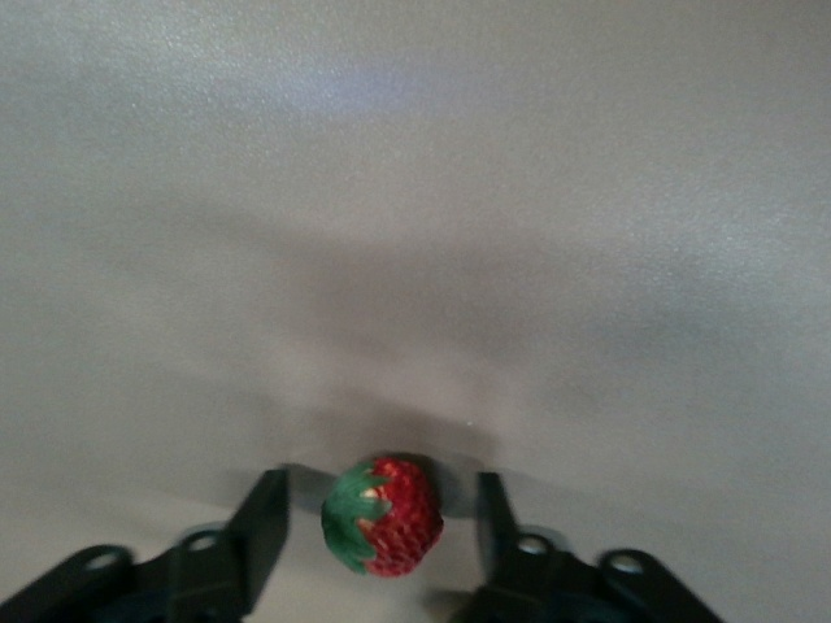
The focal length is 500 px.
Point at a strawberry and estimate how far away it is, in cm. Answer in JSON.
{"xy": [382, 522], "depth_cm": 12.7}
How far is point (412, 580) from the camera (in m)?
0.163
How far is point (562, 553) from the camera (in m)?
0.113
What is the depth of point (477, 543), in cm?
15.9
